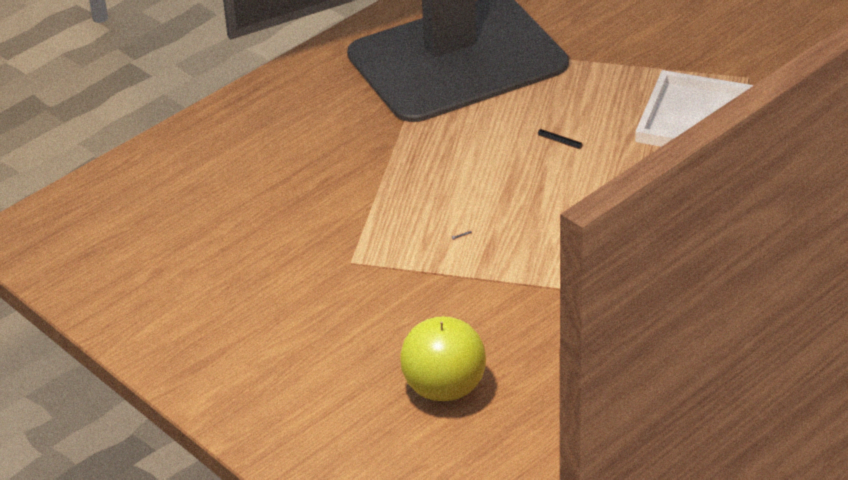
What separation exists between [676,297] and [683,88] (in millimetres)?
953

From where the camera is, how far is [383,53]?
2.508 metres

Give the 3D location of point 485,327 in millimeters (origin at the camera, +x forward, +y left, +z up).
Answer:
(2170, -61, -87)

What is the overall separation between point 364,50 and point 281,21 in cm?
18.2

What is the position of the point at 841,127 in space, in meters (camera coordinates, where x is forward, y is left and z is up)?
(1.578, -0.303, 0.082)

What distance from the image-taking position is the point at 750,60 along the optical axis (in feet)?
8.172

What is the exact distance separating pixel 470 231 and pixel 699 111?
322 millimetres

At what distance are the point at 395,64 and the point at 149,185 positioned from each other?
328 mm

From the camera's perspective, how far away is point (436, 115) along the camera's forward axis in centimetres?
242.6

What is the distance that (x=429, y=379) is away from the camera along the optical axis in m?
2.049

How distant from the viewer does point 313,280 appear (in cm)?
223.3

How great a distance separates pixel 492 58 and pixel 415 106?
123 millimetres

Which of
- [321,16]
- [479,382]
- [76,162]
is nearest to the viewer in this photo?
[479,382]

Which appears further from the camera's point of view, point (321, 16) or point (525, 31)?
point (321, 16)

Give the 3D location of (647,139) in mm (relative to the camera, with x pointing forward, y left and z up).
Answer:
(2374, -244, 110)

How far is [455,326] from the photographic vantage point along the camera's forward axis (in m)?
2.064

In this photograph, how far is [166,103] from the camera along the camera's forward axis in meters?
3.657

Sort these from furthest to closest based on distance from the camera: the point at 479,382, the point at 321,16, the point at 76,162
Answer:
1. the point at 321,16
2. the point at 76,162
3. the point at 479,382

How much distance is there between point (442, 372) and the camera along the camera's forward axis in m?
2.044

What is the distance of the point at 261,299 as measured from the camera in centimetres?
221.4

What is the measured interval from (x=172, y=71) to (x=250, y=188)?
1415 mm

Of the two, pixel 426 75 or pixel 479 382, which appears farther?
pixel 426 75
